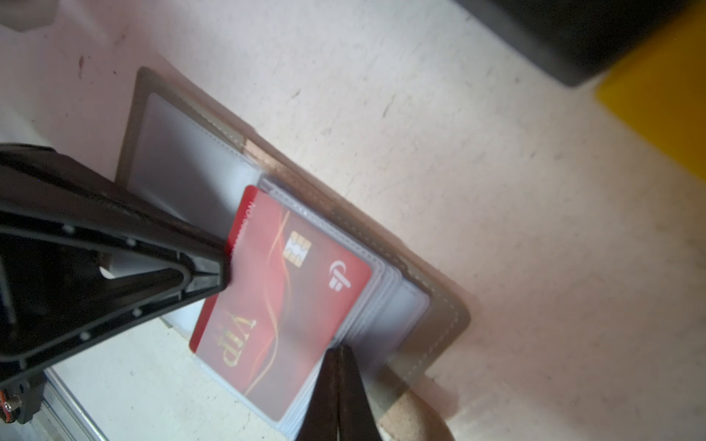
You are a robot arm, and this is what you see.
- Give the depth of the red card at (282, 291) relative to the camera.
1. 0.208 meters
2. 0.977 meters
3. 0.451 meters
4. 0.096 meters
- 4. 0.096 meters
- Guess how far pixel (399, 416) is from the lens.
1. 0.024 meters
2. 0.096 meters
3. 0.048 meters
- 2. 0.096 meters
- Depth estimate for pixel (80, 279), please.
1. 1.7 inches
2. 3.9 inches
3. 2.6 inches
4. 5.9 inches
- 2. 3.9 inches
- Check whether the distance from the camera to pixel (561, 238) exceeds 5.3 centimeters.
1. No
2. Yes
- 2. Yes
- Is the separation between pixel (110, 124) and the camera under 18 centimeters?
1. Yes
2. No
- 1. Yes
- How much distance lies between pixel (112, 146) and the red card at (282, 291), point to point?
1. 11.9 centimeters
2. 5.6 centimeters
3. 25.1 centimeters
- 1. 11.9 centimeters
